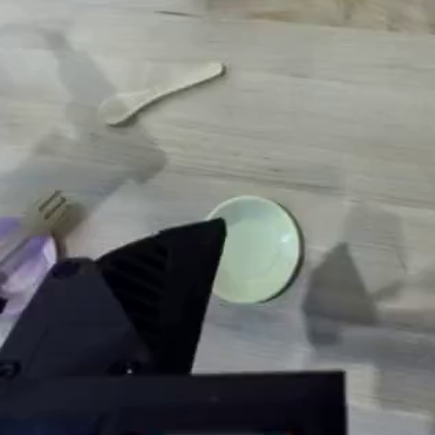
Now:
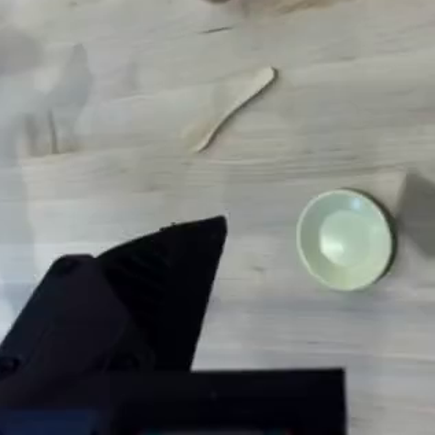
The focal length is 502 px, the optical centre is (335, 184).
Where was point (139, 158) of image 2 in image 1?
[39, 116]
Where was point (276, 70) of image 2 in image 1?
[225, 68]
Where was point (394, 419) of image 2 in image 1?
out of view
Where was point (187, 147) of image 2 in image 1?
[101, 117]
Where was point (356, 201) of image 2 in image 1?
[272, 212]
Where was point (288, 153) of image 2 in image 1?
[213, 149]
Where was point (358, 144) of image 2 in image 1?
[289, 158]
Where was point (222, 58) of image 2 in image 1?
[171, 41]
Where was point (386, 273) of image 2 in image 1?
[282, 294]
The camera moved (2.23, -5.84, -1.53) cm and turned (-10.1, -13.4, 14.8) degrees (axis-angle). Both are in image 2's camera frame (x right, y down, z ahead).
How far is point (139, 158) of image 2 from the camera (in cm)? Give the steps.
Match in image 1: (39, 116)
Lens distortion: small
Corrected for the turn = (39, 116) rotated by (10.1, 13.4, -14.8) degrees = (157, 94)
Shift in y = 94 − 158 = -64 px
Pixels from centre = 94 − 184 = -90 px
Depth = (focal length × move down − pixels from centre × move ahead) / shift = (502 × (-5.84) − (-90) × (-1.53)) / (-64) = (-2931.68 − 137.7) / (-64) = -3069.38 / (-64) = 48.0 cm
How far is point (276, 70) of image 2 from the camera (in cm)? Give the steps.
Match in image 1: (225, 68)
Lens distortion: small
Corrected for the turn = (225, 68) rotated by (10.1, 13.4, -14.8) degrees = (303, -6)
Shift in y = -6 − 70 = -76 px
Pixels from centre = -6 − 184 = -190 px
Depth = (focal length × move down − pixels from centre × move ahead) / shift = (502 × (-5.84) − (-190) × (-1.53)) / (-76) = (-2931.68 − 290.7) / (-76) = -3222.38 / (-76) = 42.4 cm
